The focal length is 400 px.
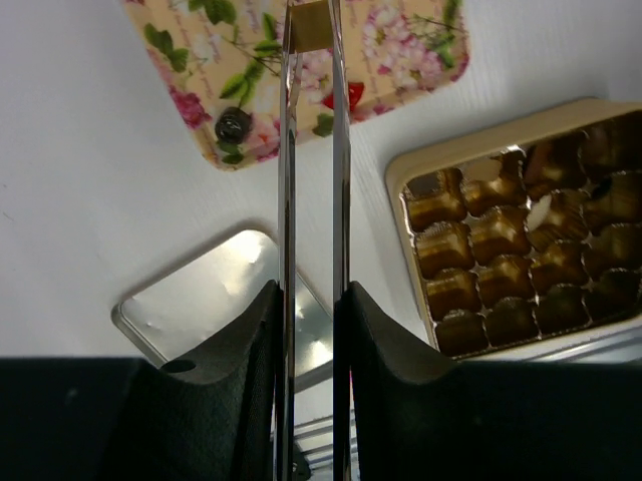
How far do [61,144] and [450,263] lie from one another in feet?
1.083

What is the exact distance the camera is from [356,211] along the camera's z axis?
344 millimetres

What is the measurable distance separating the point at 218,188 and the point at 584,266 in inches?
12.06

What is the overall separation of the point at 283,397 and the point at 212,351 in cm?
4.8

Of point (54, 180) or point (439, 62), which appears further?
point (54, 180)

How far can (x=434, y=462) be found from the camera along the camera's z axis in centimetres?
4.7

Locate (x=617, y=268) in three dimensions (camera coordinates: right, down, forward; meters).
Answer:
(0.240, 0.021, 0.316)

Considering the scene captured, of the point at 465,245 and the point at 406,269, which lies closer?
the point at 465,245

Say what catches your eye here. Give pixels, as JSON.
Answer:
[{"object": "tan chocolate", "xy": [309, 30]}]

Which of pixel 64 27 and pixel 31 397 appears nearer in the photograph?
pixel 31 397

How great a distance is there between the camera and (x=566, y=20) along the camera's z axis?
28.0 cm

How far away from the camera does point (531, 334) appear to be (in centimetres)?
33.7

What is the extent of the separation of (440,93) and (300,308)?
0.227m

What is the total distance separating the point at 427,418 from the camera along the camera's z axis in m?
0.048

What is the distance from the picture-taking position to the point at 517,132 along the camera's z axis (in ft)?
0.917

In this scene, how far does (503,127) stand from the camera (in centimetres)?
30.1

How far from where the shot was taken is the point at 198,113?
302 millimetres

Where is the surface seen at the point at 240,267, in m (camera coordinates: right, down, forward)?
(-0.076, 0.023, 0.366)
